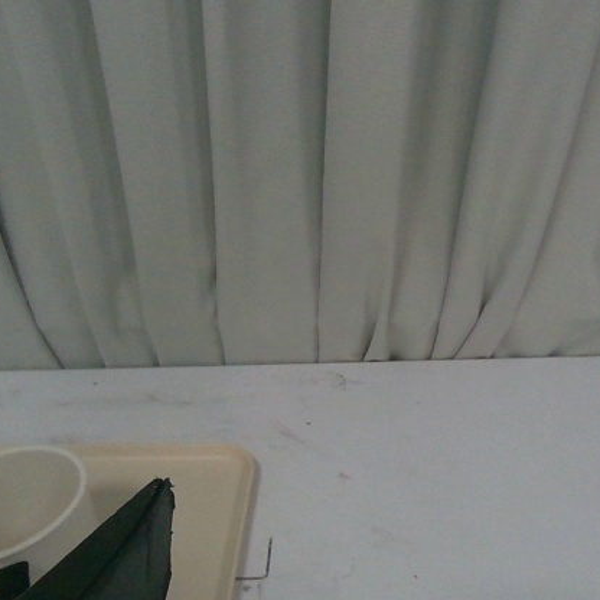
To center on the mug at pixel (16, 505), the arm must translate left.
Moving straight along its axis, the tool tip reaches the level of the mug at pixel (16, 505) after 0.21 m.
